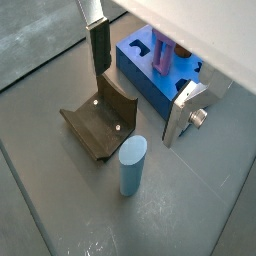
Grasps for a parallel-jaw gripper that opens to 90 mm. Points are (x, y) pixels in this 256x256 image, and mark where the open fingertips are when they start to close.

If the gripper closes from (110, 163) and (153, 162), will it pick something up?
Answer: Yes

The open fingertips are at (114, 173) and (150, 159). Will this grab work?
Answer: Yes

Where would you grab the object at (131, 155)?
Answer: [[112, 160], [150, 165]]

